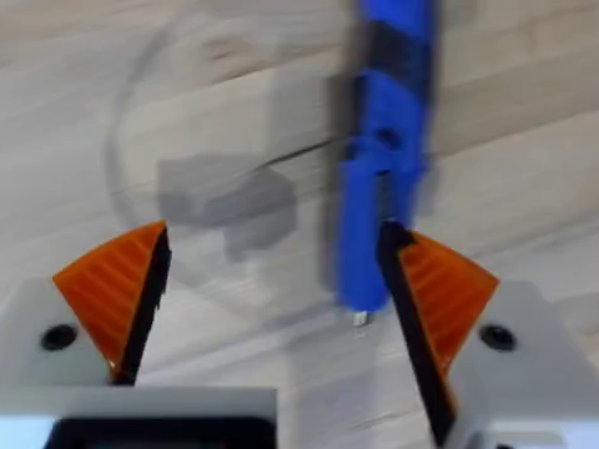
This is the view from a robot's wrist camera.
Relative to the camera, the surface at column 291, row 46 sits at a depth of 28.8 centimetres.
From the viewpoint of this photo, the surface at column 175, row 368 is 33.2 centimetres away.
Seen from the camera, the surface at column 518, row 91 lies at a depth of 32.1 centimetres.
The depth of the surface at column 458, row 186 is 33.2 centimetres.
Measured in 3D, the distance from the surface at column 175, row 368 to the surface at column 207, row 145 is 16.5 centimetres.
